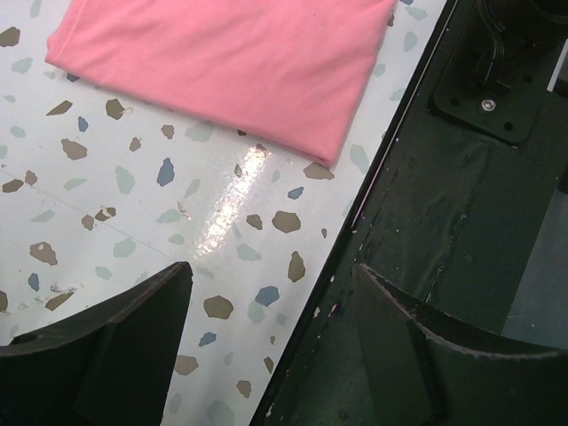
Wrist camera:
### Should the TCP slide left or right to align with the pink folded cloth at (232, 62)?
left

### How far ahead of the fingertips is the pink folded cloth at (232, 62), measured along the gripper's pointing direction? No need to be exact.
6 in

